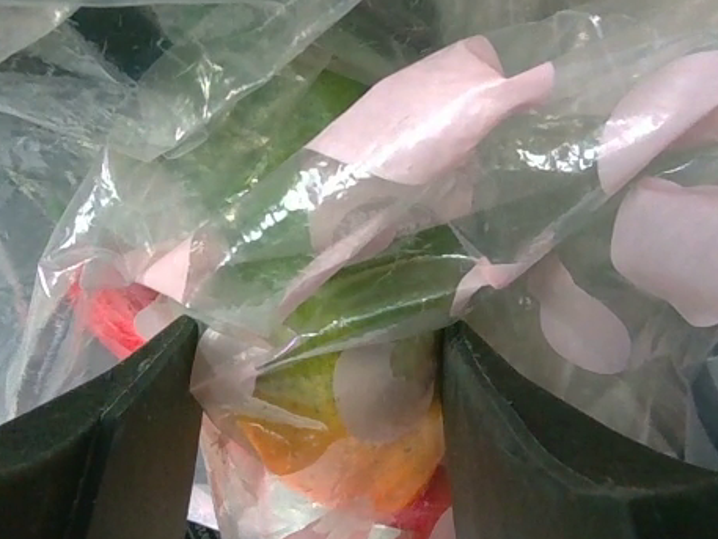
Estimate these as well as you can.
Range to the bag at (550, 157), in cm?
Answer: 10.7 cm.
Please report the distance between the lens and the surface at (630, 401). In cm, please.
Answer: 14.6 cm.
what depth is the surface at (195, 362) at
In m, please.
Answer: 0.129 m.
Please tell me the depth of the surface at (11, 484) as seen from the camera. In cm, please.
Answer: 6.2 cm.
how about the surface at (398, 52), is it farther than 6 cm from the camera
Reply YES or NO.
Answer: YES.
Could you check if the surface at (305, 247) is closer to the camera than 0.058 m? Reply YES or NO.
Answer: NO.
